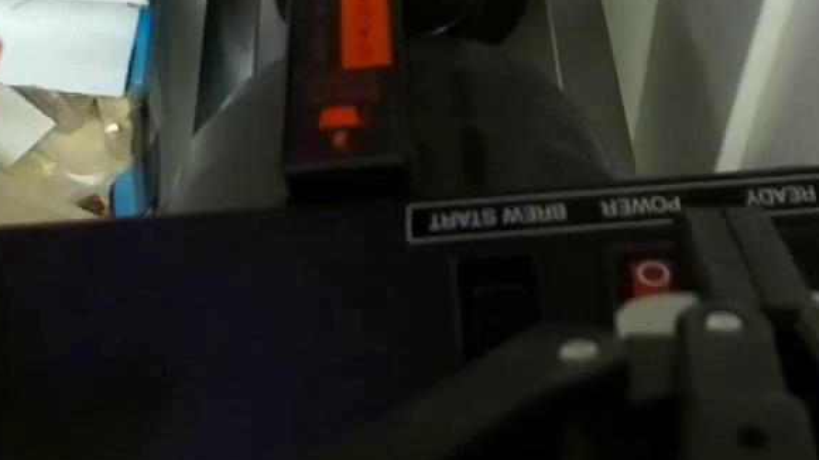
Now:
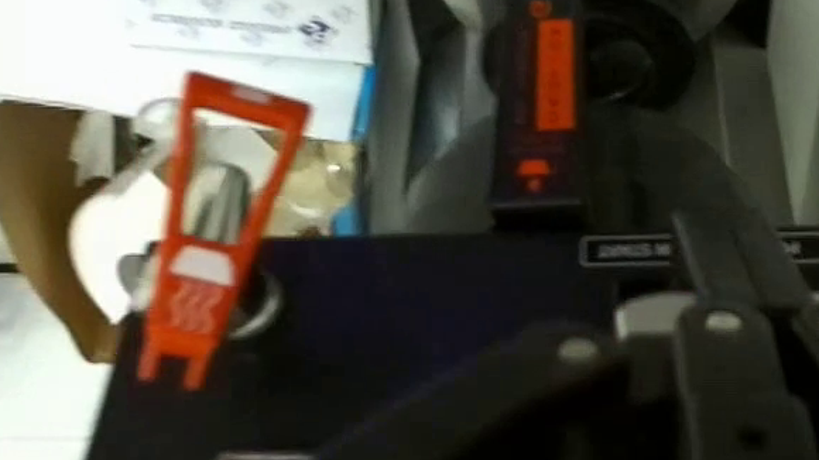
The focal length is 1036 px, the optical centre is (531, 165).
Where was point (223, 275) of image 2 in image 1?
out of view
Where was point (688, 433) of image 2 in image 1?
on the gripper
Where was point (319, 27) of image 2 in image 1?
out of view
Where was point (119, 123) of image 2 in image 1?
out of view
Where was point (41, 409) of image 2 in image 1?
out of view
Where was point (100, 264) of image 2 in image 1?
out of view
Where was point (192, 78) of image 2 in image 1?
out of view
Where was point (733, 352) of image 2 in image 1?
on the gripper
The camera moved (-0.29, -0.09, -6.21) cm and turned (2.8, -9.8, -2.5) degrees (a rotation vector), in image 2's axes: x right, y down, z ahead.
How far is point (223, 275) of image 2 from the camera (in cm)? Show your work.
In image 1: out of view, so can't triangulate
Depth by eye ≈ 21.3 cm
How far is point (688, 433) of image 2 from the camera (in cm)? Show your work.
In image 1: it moves with the camera, so can't triangulate
Depth by eye ≈ 9.9 cm
